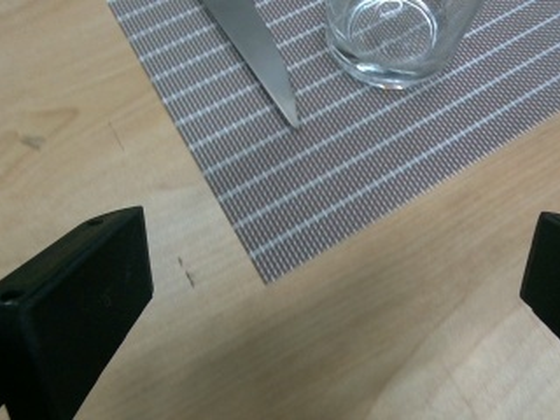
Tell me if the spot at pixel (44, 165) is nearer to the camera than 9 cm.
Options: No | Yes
No
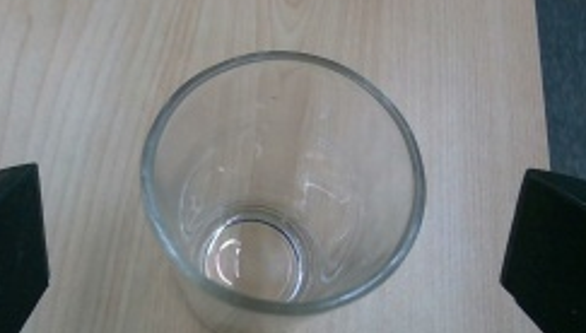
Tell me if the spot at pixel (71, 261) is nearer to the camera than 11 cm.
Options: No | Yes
No
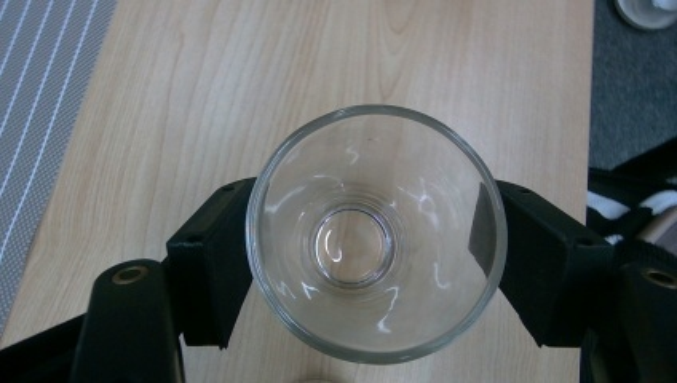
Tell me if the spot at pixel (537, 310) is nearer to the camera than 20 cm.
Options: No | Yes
Yes
